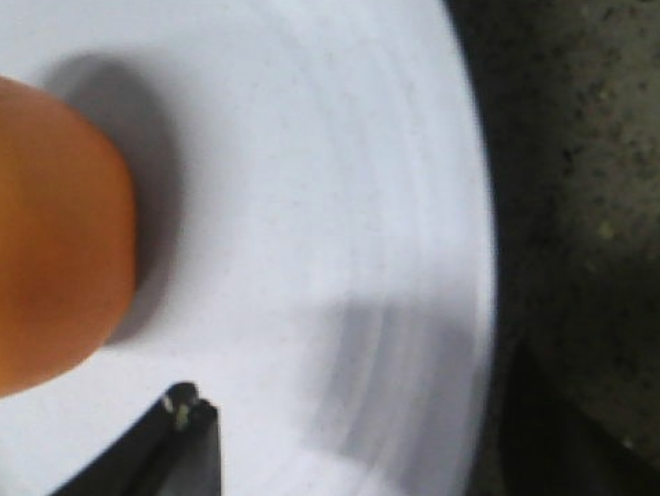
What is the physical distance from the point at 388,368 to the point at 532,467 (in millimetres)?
52

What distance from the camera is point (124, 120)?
171 mm

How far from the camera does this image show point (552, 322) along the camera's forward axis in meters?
0.129

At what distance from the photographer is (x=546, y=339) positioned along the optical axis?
0.130 metres

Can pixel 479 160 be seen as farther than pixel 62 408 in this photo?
No

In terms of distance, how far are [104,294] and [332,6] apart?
0.077m

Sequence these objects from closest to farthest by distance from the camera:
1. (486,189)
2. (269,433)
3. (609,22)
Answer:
(486,189)
(609,22)
(269,433)

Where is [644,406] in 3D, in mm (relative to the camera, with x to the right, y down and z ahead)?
(57, 29, 123)

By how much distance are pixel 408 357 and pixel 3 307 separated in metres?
0.077

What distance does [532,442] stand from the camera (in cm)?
8.8

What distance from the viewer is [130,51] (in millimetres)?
170

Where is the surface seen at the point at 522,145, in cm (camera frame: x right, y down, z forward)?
(3.7, -2.0, 13.0)

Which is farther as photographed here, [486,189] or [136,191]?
[136,191]

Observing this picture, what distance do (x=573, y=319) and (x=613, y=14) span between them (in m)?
0.056

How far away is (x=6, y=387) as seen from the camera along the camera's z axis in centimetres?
14.2

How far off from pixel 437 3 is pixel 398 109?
0.027 metres

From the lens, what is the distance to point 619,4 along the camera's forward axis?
0.120 m

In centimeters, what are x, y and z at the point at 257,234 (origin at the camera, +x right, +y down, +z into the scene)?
(-1.6, -0.3, 15.3)

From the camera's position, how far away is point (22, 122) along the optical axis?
5.46 inches

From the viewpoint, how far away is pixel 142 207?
0.170m

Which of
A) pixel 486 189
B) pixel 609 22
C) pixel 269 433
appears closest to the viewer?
pixel 486 189

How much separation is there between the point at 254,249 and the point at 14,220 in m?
0.049

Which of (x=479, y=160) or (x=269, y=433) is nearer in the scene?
(x=479, y=160)
